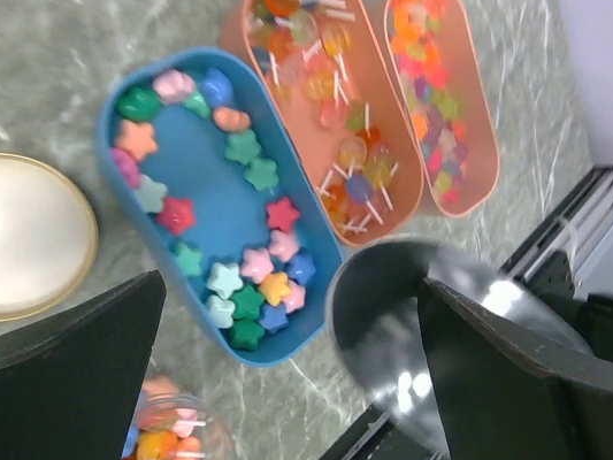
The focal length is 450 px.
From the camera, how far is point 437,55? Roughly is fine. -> About 39 centimetres from the camera.
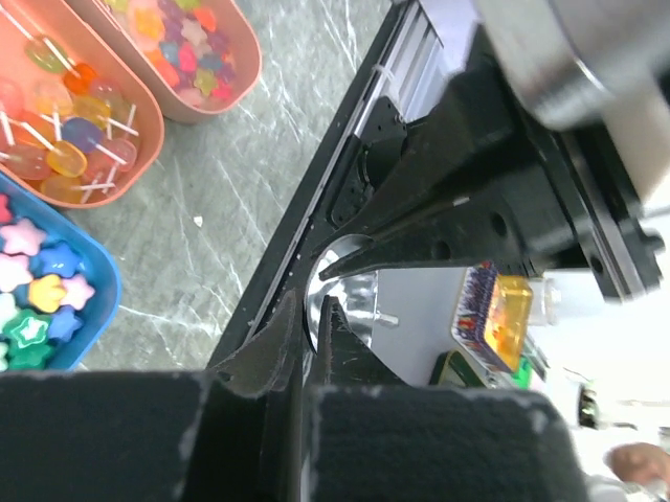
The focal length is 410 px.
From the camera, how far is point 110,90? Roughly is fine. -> About 28 centimetres from the camera.
